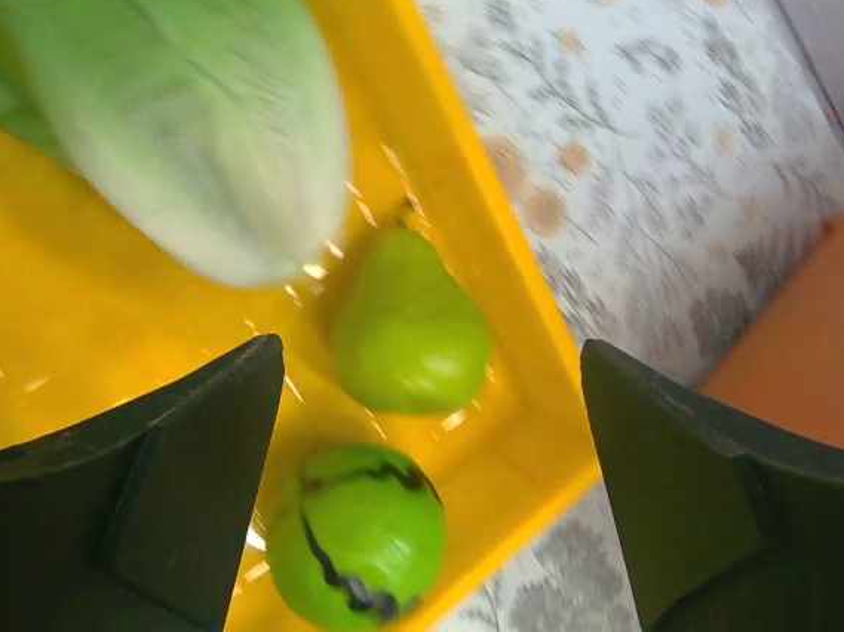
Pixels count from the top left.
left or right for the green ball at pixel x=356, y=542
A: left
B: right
A
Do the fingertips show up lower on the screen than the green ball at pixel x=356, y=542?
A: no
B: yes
A
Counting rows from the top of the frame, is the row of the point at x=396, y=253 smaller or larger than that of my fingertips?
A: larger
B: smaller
B
